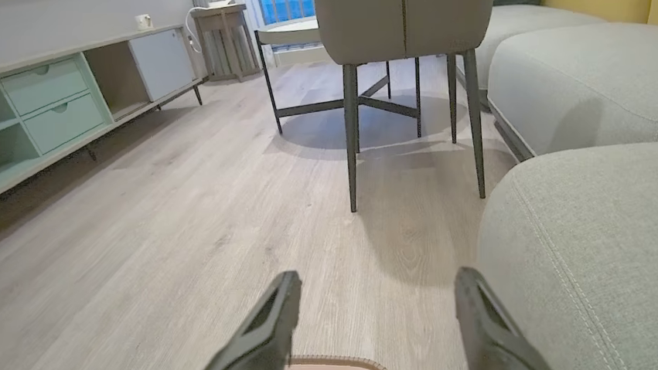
(1) which is deeper the surface at x=260, y=144 or the surface at x=520, y=8
Solution: The surface at x=520, y=8
(2) How far off is the surface at x=245, y=157 from whoever took this picture?
Solution: 1.73 m
(3) the surface at x=151, y=297 vs the surface at x=270, y=113, which is further away
Solution: The surface at x=270, y=113
